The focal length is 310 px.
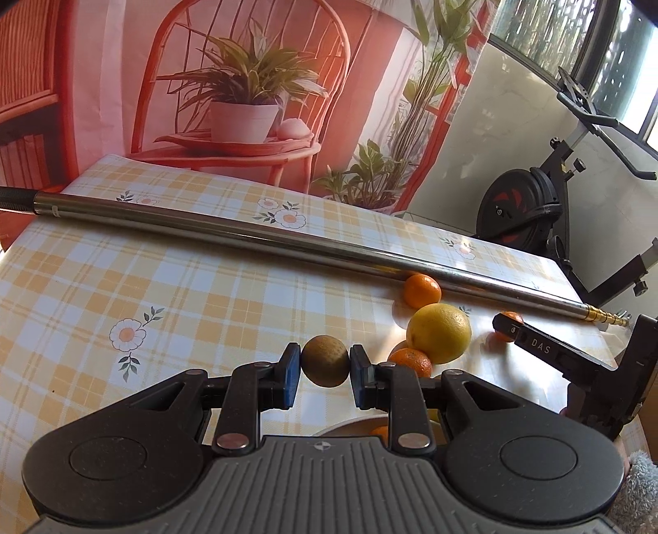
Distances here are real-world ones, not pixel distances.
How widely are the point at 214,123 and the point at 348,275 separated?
0.398 metres

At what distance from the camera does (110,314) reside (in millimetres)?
211

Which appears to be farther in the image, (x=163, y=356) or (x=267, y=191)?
(x=267, y=191)

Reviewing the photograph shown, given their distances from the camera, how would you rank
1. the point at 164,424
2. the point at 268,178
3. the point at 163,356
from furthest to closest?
the point at 268,178, the point at 163,356, the point at 164,424

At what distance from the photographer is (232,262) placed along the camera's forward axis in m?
0.293

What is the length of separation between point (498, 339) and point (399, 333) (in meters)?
0.139

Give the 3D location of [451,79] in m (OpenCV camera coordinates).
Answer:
(0.385, -0.596, 0.721)

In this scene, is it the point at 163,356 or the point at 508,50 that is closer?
the point at 163,356

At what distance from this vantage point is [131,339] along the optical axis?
8.01 inches

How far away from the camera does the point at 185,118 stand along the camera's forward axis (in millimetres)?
453

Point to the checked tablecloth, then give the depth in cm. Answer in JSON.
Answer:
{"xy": [165, 287], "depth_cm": 24.8}

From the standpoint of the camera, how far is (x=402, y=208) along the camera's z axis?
3.621ft

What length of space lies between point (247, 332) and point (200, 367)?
4.9 cm

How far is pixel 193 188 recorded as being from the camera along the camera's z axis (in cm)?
36.7

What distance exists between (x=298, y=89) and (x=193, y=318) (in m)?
0.508

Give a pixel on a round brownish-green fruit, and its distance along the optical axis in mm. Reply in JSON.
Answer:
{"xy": [326, 360], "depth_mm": 135}

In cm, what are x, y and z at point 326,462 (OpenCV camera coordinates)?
(0.1, 3.7, 5.4)

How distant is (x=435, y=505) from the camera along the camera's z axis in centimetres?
4.0

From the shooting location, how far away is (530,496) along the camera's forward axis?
0.036 metres
